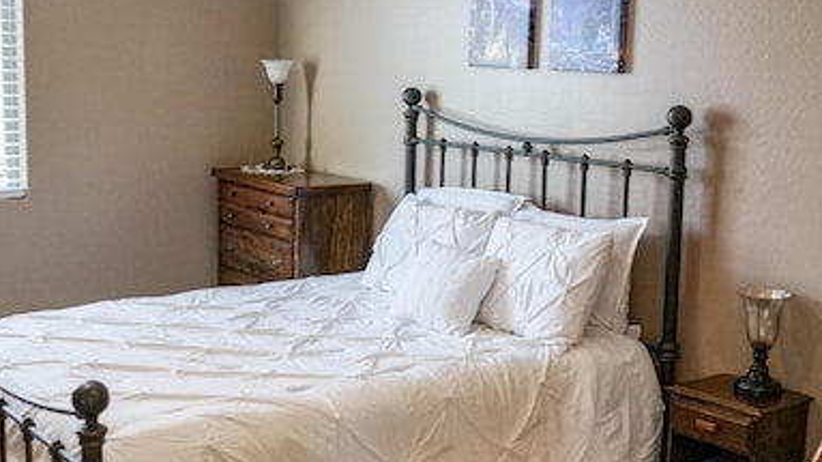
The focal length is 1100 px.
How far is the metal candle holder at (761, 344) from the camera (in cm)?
327.1
